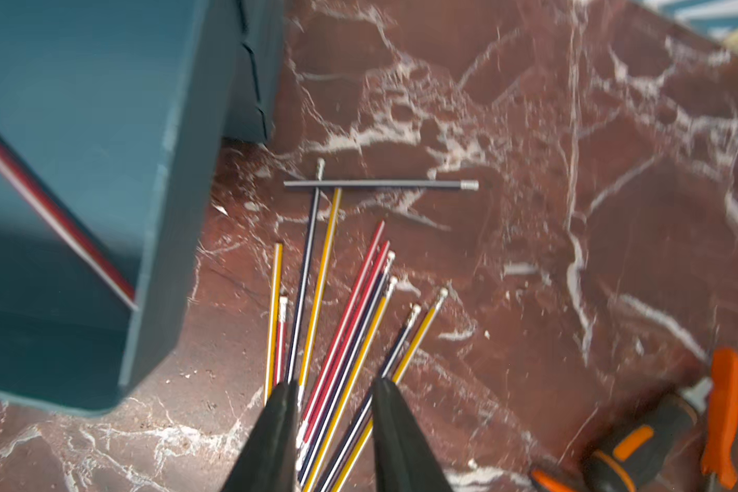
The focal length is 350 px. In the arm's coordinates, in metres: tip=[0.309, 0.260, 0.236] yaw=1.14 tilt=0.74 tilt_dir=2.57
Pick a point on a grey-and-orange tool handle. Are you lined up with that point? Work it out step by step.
Grey-and-orange tool handle: at (624, 464)
Spot straight below the gripper: (301, 332)
Error right in the picture ≈ 0.264 m
Error up in the picture ≈ -0.092 m
Picture right, in the arm's axes = (cos(yaw), sin(yaw)) = (cos(1.14), sin(1.14)) = (0.418, 0.909)
Picture up, in the arm's axes = (-sin(yaw), cos(yaw)) = (-0.909, 0.418)
Move = error right * picture right + error up * picture up = 0.264 * (0.418, 0.909) + (-0.092) * (-0.909, 0.418) = (0.194, 0.202) m
New position = tip + move = (0.309, 0.260) + (0.194, 0.202) = (0.503, 0.462) m
Length of the move = sqrt(0.194^2 + 0.202^2) = 0.280 m
Lined up (within 0.02 m)? 0.280 >= 0.02, so no
